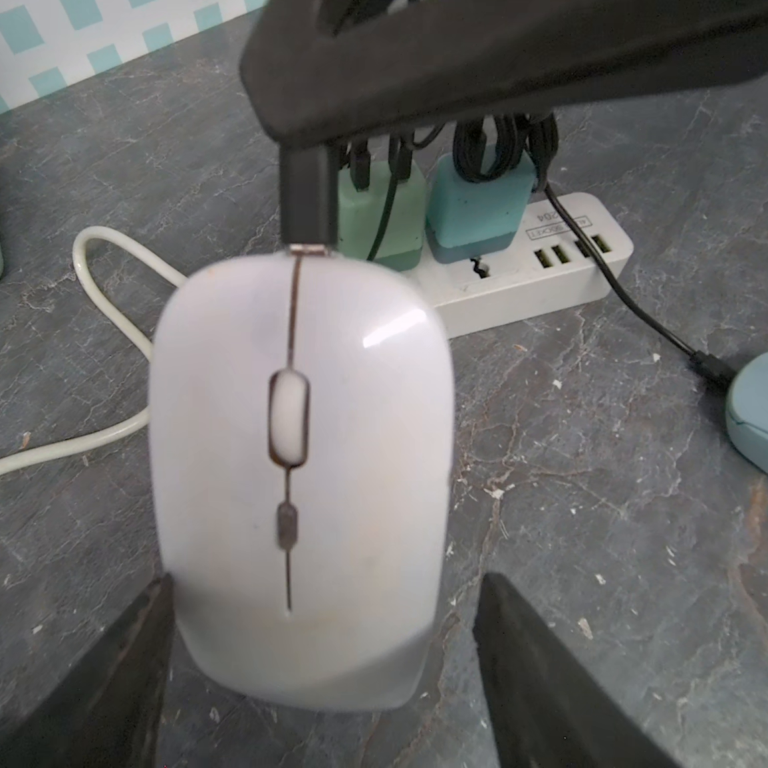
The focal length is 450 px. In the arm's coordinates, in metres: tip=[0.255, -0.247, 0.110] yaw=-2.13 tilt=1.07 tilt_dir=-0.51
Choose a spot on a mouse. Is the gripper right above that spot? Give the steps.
Mouse: pixel (300, 381)
Spot straight below the gripper: (322, 608)
Offset right in the picture ~ 0.001 m
Offset up in the picture ~ 0.027 m
Picture right, in the arm's axes = (cos(yaw), sin(yaw)) = (cos(-2.13), sin(-2.13)) = (-0.531, -0.848)
Picture up, in the arm's axes = (-sin(yaw), cos(yaw)) = (0.848, -0.531)
Move = offset right * picture right + offset up * picture up = 0.001 * (-0.531, -0.848) + 0.027 * (0.848, -0.531) = (0.022, -0.015) m
Goal = tip + move = (0.255, -0.247) + (0.022, -0.015) = (0.277, -0.262) m
Distance to move = sqrt(0.022**2 + (-0.015)**2) = 0.027 m
Lined up (within 0.02 m)? 0.027 >= 0.02, so no
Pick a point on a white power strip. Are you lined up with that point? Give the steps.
White power strip: pixel (539, 278)
Spot straight below the gripper: (322, 608)
Offset right in the picture ~ 0.102 m
Offset up in the picture ~ 0.141 m
Picture right, in the arm's axes = (cos(yaw), sin(yaw)) = (cos(-2.13), sin(-2.13)) = (-0.531, -0.848)
Picture up, in the arm's axes = (-sin(yaw), cos(yaw)) = (0.848, -0.531)
Move = offset right * picture right + offset up * picture up = 0.102 * (-0.531, -0.848) + 0.141 * (0.848, -0.531) = (0.065, -0.161) m
Goal = tip + move = (0.255, -0.247) + (0.065, -0.161) = (0.320, -0.408) m
Distance to move = sqrt(0.065**2 + (-0.161)**2) = 0.174 m
Lined up (within 0.02 m)? 0.174 >= 0.02, so no
